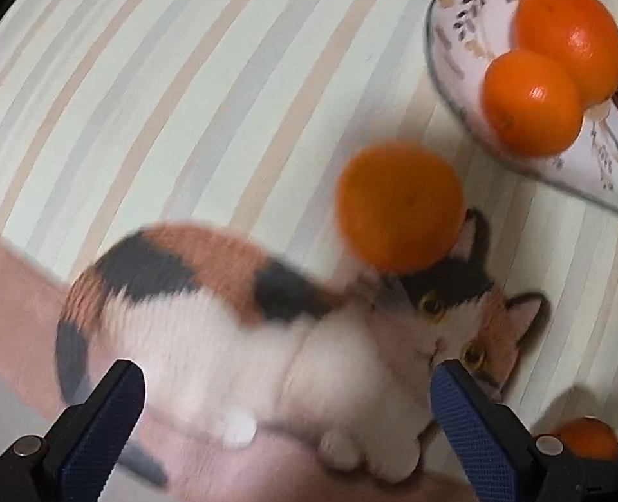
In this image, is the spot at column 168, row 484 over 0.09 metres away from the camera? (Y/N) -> Y
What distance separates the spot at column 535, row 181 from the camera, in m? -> 0.223 metres
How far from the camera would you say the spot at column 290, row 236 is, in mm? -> 215 millimetres
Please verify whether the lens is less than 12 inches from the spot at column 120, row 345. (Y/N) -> Y
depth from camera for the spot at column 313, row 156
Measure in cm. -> 22.1 centimetres
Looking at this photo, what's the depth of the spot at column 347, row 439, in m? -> 0.202 metres
